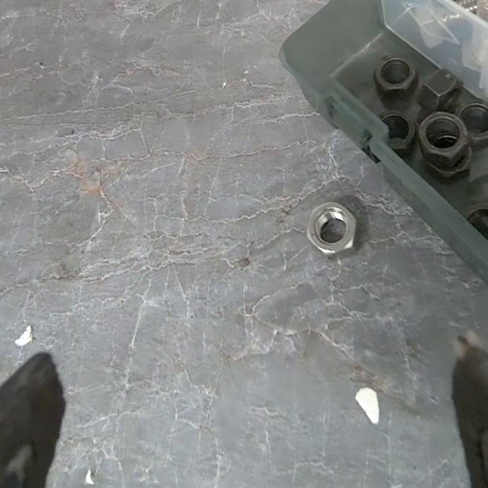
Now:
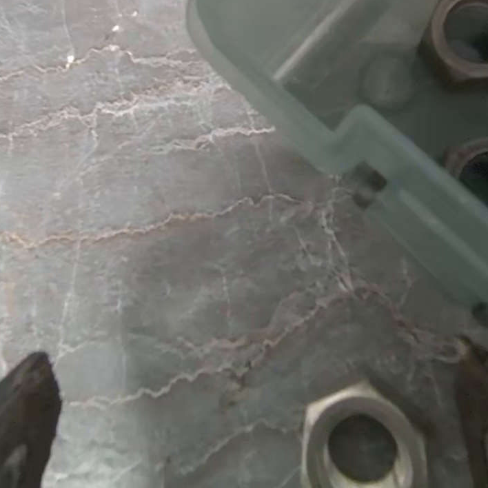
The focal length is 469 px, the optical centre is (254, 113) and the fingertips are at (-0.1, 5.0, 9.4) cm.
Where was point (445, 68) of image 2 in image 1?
[381, 86]
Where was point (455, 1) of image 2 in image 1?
[387, 61]
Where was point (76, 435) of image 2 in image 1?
[213, 233]
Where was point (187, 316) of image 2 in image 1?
[265, 187]
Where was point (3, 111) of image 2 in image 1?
[192, 104]
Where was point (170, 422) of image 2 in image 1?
[254, 228]
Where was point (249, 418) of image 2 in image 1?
[289, 227]
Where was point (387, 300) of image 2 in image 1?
[352, 182]
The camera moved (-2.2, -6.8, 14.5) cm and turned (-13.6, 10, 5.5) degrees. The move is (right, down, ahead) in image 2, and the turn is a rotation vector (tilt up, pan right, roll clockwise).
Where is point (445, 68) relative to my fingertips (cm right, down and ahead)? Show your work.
Same point in image 1: (381, 86)
Lens distortion: small
With the camera's turn undone = (381, 86) rotated by (13.6, -10, -5.5) degrees = (291, -35)
Disparity in x = 291 - 445 = -154 px
Pixels from centre = 291 - 254 = 37 px
Depth = (focal length · move right - pixels from centre · move ahead) / disparity = (469 · (-2.2) - 37 · 14.5) / (-154) = (-1031.8 - 536.5) / (-154) = -1568.3 / (-154) = 10.2 cm
Right of the camera = (x - centre x) · depth / focal length = (445 - 254) · 10.2 / 469 = 4.2 cm
Down from the camera = (y - centre y) · depth / focal length = (68 - 113) · 10.2 / 469 = -1.0 cm
Offset = (right, down, depth) - fingertips = (4.2, -1.0, 10.2) - (-0.1, 5.0, 9.4) = (4.3, -6.0, 0.8) cm
Between the fingers? no
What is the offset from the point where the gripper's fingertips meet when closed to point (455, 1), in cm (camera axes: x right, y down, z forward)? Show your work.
Same point in image 1: (387, 61)
Lens distortion: small
With the camera's turn undone = (387, 61) rotated by (13.6, -10, -5.5) degrees = (296, -63)
Disparity in x = 296 - 455 = -159 px
Pixels from centre = 296 - 254 = 42 px
Depth = (focal length · move right - pixels from centre · move ahead) / disparity = (469 · (-2.2) - 42 · 14.5) / (-159) = (-1031.8 - 609) / (-159) = -1640.8 / (-159) = 10.3 cm
Right of the camera ≈ 4.4 cm
Down from the camera ≈ -2.3 cm
Offset = (right, down, depth) - fingertips = (4.4, -2.3, 10.3) - (-0.1, 5.0, 9.4) = (4.5, -7.3, 0.9) cm
Between the fingers? no
